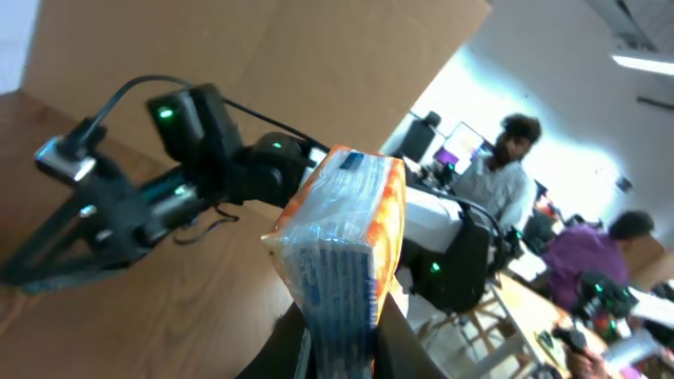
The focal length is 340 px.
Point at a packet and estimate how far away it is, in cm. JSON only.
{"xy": [348, 237], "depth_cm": 6.8}
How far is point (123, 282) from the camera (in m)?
0.595
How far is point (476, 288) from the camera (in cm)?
39.4
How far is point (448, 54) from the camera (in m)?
0.822
